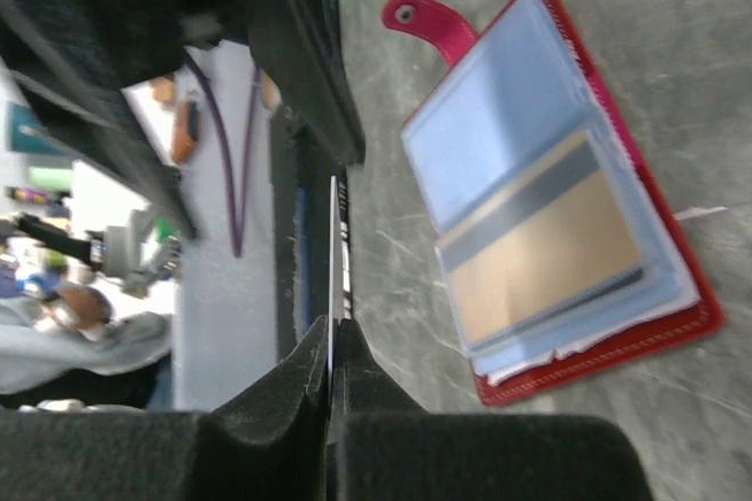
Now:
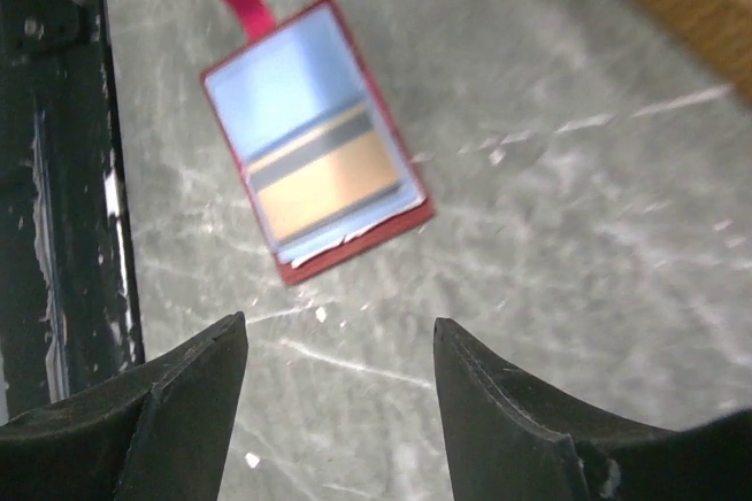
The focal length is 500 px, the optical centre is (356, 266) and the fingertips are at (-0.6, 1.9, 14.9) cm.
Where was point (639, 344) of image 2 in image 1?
out of view
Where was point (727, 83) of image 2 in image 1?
out of view
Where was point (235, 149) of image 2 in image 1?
[431, 215]
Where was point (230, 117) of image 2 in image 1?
[426, 173]
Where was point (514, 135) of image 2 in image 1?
out of view
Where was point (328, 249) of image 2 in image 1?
[534, 366]
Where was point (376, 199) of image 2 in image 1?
[604, 292]
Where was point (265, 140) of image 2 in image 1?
[460, 201]
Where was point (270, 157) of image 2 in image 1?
[466, 225]
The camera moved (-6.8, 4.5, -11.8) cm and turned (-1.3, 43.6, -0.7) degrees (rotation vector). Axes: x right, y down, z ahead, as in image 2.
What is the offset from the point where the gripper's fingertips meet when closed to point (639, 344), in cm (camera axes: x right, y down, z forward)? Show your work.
Same point in image 1: out of view, so can't triangulate
Depth ≈ 26.8 cm
Right of the camera = (x − centre x) × depth ÷ focal length = (639 − 356) × 26.8 ÷ 500 = 15.2 cm
Down from the camera = (y − centre y) × depth ÷ focal length = (344 − 266) × 26.8 ÷ 500 = 4.2 cm
From the fingertips = (right, down, depth) − fingertips = (15.2, 4.2, 26.8) − (-0.6, 1.9, 14.9) = (15.8, 2.3, 11.9) cm
Between the fingers? no
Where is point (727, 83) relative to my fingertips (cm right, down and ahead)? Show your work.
Same point in image 1: out of view, so can't triangulate
Depth ≈ 25.5 cm
Right of the camera ≈ 19.2 cm
Down from the camera ≈ -9.5 cm
From the fingertips = (right, down, depth) − fingertips = (19.2, -9.5, 25.5) − (-0.6, 1.9, 14.9) = (19.8, -11.4, 10.6) cm
Between the fingers? no
